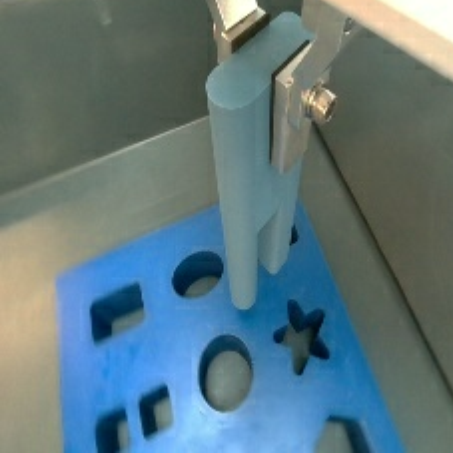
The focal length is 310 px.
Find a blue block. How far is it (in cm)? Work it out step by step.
Location: (110, 380)
Endpoints: (60, 330), (352, 330)
Apparent size = 352 - 60 = 292 px
Physical size ≈ 24.1 cm
Distance from the camera = focal length × physical size / apparent size = 310 × 24.1 / 292 = 25.6 cm
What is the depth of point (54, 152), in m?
0.358
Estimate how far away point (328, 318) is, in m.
0.261
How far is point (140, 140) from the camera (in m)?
0.393
